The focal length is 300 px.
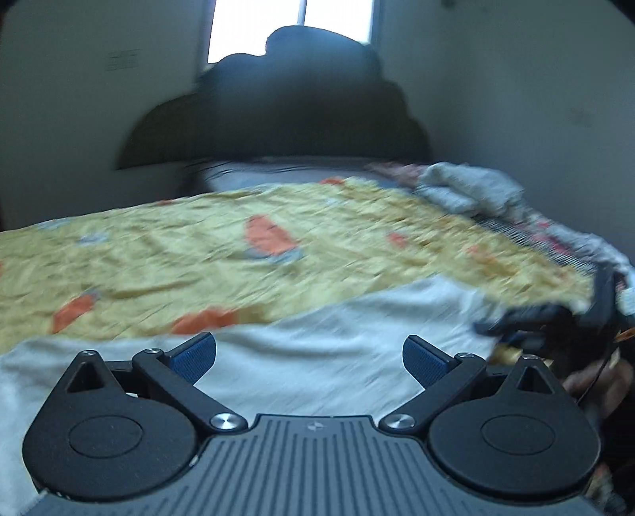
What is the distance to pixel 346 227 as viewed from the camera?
591 mm

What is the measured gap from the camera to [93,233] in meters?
0.465

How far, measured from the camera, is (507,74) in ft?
4.177

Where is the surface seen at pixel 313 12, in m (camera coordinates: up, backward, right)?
(1.424, -1.199, -0.001)

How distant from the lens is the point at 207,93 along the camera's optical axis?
1127 millimetres

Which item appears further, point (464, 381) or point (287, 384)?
point (287, 384)

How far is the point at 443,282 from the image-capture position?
38.9 centimetres

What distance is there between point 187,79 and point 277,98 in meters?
0.466

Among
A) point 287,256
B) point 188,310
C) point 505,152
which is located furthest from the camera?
point 505,152

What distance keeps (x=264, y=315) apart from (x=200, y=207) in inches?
16.22

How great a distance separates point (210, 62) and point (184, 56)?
14.3 cm

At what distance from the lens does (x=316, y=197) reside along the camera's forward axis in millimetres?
755

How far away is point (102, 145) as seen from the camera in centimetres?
99.2

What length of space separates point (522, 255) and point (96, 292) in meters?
0.849

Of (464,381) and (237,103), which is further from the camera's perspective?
(237,103)

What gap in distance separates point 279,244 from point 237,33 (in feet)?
4.313

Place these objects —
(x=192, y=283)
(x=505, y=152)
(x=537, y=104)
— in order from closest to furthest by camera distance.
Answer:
(x=192, y=283) < (x=537, y=104) < (x=505, y=152)

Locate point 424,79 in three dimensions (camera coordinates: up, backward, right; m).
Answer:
(1.339, -1.696, 0.787)

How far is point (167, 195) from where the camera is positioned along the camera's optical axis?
1252 mm

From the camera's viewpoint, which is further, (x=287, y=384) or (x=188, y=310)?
(x=188, y=310)

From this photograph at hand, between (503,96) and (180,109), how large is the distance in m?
1.872

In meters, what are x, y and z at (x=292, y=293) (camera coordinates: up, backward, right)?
(-0.034, -0.374, -0.027)

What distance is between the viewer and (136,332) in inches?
10.72
